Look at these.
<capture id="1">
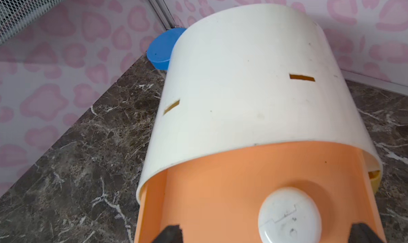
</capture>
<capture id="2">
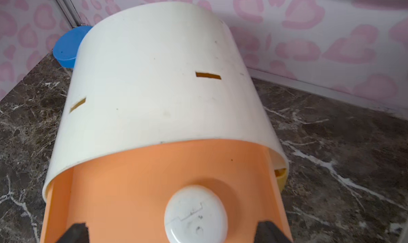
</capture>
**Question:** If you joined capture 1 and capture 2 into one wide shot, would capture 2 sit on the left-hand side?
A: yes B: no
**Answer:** B: no

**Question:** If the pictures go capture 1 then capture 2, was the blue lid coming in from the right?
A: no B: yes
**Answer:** B: yes

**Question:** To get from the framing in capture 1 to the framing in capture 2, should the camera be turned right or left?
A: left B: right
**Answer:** B: right

